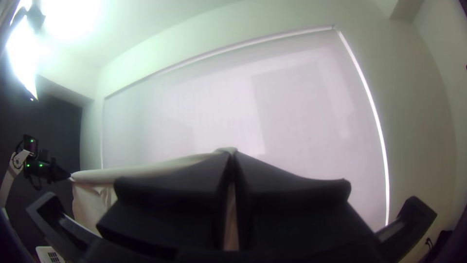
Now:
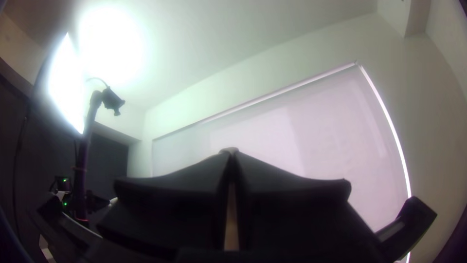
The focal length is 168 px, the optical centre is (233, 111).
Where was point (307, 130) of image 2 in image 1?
[273, 90]
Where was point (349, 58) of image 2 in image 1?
[328, 22]
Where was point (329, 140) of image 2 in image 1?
[298, 104]
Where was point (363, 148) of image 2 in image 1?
[337, 119]
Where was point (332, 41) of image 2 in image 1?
[310, 4]
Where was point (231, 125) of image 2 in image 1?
[186, 79]
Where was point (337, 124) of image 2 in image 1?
[308, 87]
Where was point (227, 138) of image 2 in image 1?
[180, 93]
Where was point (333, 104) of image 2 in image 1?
[306, 65]
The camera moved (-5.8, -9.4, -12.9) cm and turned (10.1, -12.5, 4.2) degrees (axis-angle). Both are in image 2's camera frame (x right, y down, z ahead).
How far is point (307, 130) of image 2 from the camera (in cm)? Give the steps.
Match in image 1: (273, 90)
Lens distortion: too large to triangulate
Depth by eye ≈ 85.7 cm
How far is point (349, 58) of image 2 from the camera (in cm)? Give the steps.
Match in image 1: (328, 22)
Lens distortion: too large to triangulate
Depth by eye ≈ 84.2 cm
